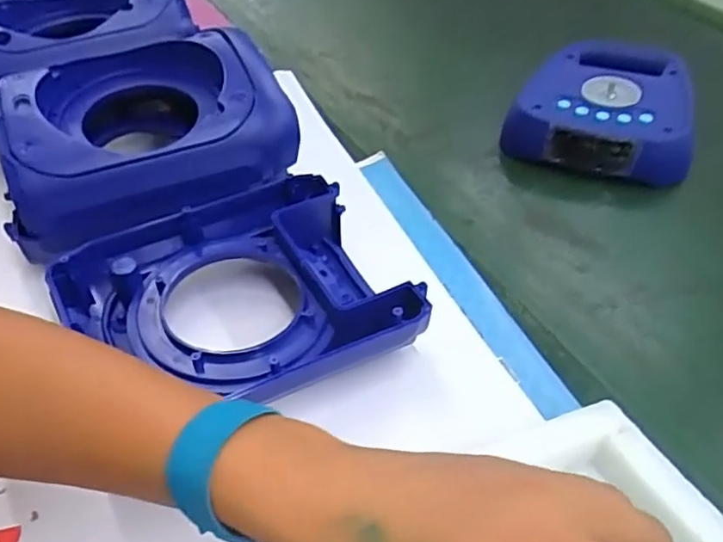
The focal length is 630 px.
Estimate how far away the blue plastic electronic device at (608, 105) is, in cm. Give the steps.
Edges: (503, 122), (694, 121)
Actual size ≈ 18.9 cm
Apparent size = √((694 − 503)² + (122 − 121)²) = 191 px
Depth = focal length × actual size ÷ apparent size = 630 × 18.9 ÷ 191 = 62.3 cm
